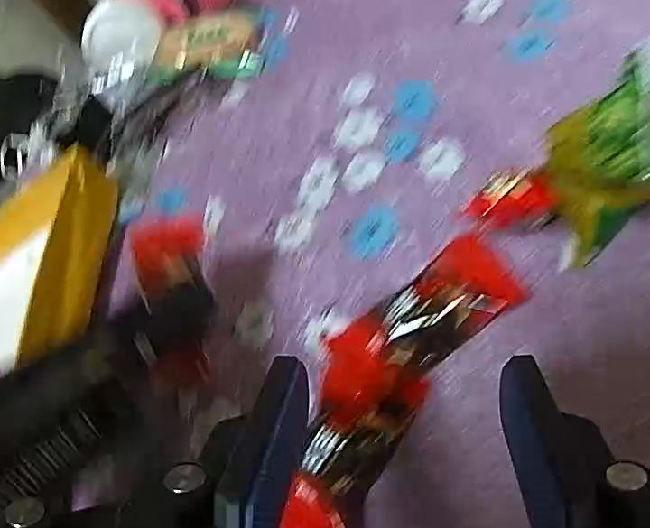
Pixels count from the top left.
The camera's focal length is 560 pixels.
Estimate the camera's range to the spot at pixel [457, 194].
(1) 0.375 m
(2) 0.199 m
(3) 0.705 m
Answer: 2
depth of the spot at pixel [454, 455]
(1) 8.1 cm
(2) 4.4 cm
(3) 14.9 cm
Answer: 3
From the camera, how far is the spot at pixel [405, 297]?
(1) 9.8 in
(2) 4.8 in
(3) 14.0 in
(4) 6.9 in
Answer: 4
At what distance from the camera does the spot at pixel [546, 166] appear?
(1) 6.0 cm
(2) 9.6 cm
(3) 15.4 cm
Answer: 3
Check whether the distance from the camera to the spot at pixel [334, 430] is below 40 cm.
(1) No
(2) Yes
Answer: 2
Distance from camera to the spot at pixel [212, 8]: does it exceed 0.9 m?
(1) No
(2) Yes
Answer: 1
